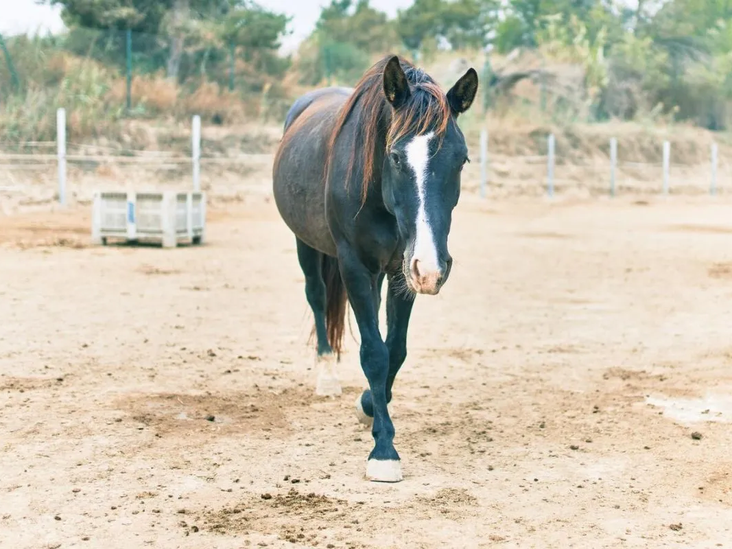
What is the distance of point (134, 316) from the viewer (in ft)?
25.7

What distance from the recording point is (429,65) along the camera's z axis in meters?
35.3

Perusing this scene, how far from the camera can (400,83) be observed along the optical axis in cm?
396

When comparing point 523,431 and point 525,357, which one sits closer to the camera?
point 523,431

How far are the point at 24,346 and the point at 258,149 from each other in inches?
714

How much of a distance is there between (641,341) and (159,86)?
65.6 ft

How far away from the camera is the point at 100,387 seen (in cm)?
545

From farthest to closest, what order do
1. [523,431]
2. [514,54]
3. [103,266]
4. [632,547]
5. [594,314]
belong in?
[514,54] → [103,266] → [594,314] → [523,431] → [632,547]

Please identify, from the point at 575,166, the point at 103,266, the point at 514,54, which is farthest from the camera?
the point at 514,54

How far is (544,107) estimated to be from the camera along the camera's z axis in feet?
113

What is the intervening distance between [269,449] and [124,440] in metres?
0.71

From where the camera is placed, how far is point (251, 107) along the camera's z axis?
86.8 ft

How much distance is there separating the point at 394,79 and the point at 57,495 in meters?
2.22

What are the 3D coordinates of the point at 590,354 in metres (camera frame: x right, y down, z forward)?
(1.63, 0.58, 6.62)

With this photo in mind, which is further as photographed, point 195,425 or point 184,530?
point 195,425

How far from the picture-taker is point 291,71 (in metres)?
30.7

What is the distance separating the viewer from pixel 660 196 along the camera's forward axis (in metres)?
29.2

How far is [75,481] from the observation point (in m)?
3.83

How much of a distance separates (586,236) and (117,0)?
1582cm

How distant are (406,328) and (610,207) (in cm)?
2061

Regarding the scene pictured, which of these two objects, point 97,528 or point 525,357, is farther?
point 525,357

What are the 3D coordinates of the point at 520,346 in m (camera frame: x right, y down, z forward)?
(1.17, 0.55, 6.89)

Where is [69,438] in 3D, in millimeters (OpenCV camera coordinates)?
(-1446, 798, 4445)
